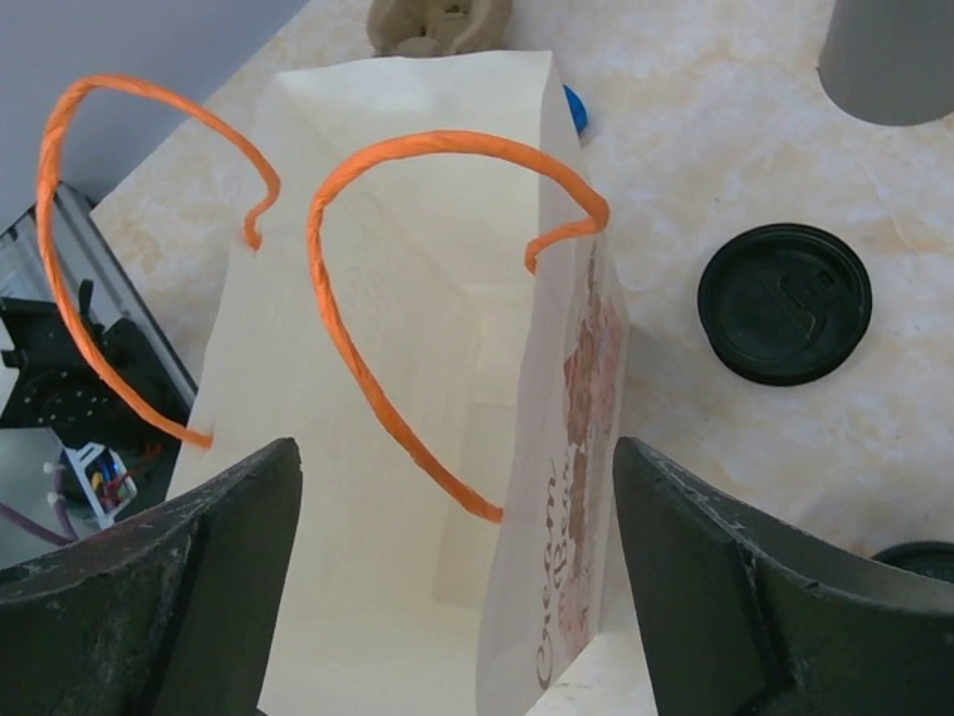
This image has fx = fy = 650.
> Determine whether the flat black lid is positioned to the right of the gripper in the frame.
Yes.
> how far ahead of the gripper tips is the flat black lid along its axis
191 mm.
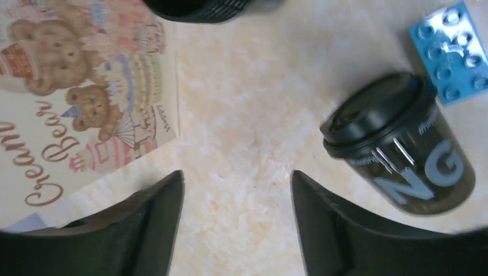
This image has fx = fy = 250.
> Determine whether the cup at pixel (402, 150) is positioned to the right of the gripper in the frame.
Yes.
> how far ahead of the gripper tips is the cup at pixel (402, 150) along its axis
21 mm.
